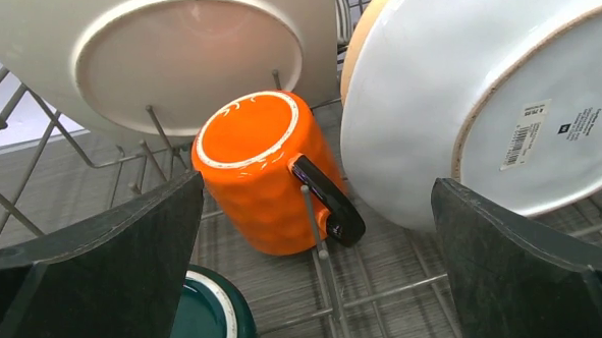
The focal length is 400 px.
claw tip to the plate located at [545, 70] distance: 10.7 centimetres
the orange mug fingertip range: 8.5 centimetres
